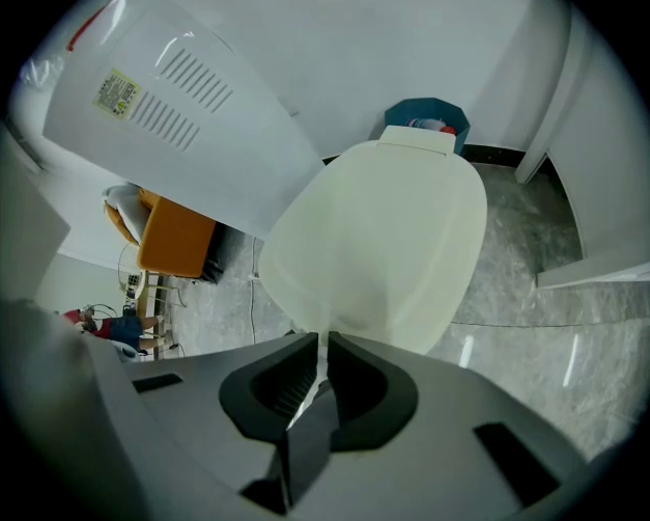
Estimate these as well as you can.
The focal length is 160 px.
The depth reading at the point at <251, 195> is 0.325 m.
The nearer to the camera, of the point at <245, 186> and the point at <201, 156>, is the point at <201, 156>.
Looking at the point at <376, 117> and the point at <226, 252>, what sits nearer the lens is the point at <376, 117>.
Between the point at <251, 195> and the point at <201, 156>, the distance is 0.135 m.
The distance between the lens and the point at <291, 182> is 0.359 m.
